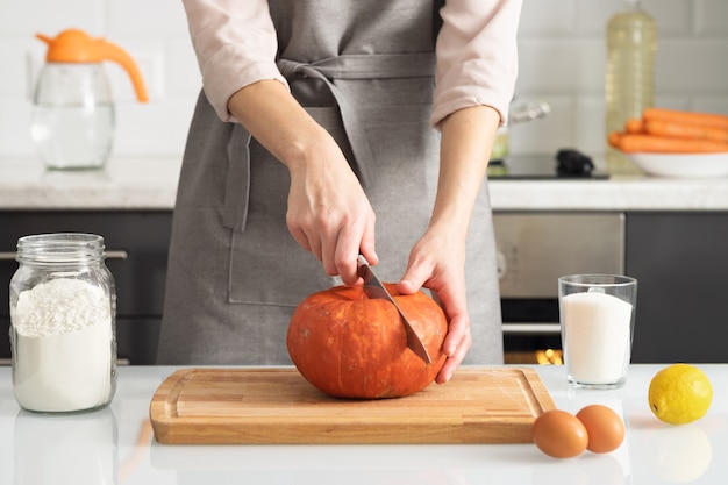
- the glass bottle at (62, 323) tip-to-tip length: 0.18 meters.
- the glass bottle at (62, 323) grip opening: 0.10 meters.
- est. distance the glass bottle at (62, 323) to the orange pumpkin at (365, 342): 0.30 meters.
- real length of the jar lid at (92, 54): 0.20 meters.
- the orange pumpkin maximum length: 0.15 meters.
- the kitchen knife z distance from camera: 1.80 meters.
